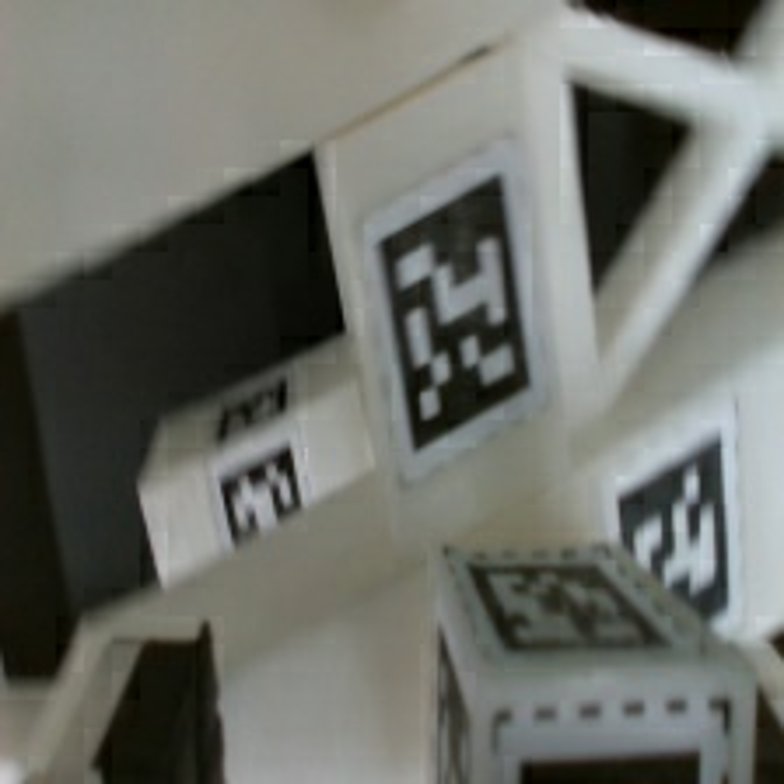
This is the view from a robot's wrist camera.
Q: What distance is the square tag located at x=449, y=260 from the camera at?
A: 9.4 centimeters.
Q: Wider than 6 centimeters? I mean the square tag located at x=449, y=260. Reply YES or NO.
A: NO
